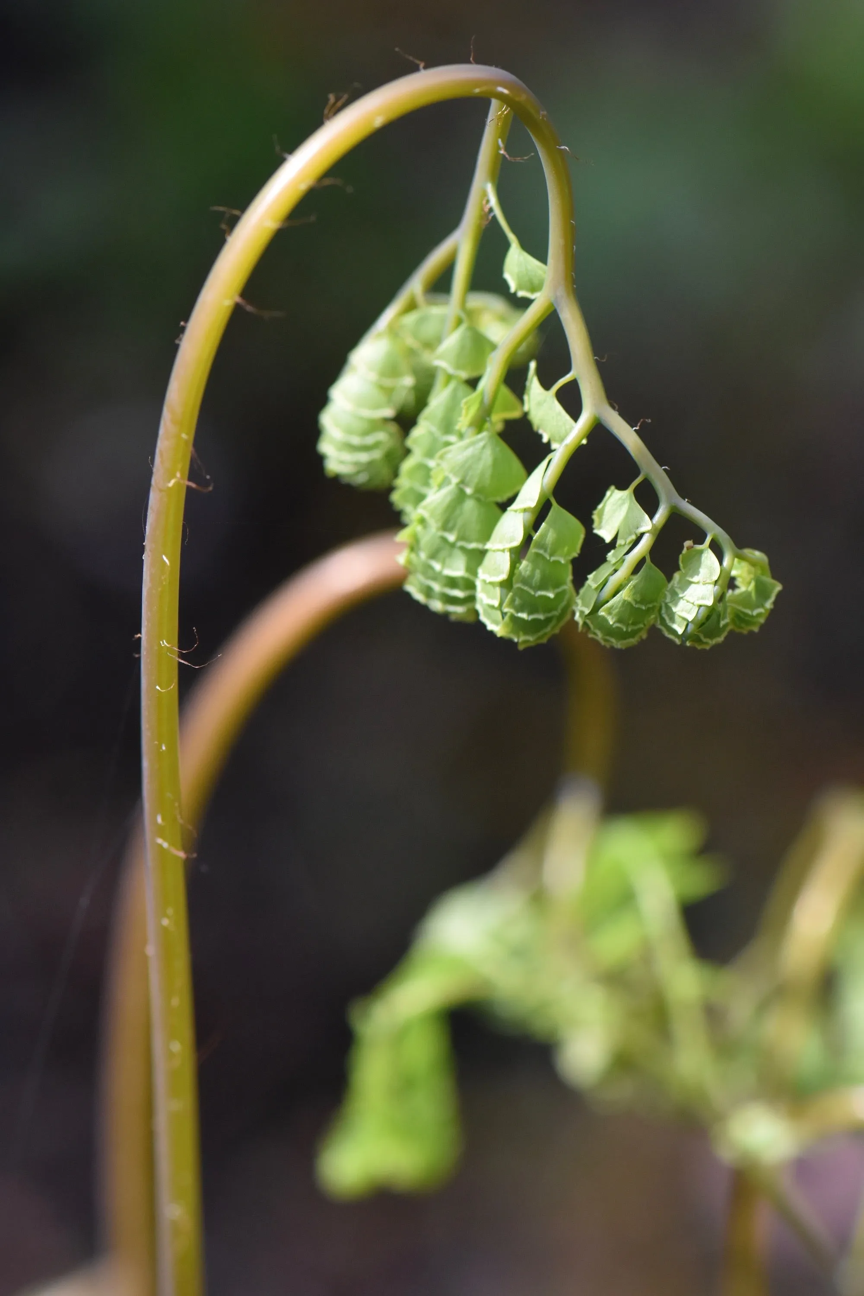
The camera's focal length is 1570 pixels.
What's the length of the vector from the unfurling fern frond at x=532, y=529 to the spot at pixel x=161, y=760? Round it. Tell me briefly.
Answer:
Estimated: 3 centimeters.
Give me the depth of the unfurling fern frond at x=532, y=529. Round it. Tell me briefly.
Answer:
Close to 10 centimeters.
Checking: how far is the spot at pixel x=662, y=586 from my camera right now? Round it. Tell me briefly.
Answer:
Approximately 9 centimeters.
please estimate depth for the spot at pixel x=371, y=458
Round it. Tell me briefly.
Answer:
About 11 centimeters from the camera.
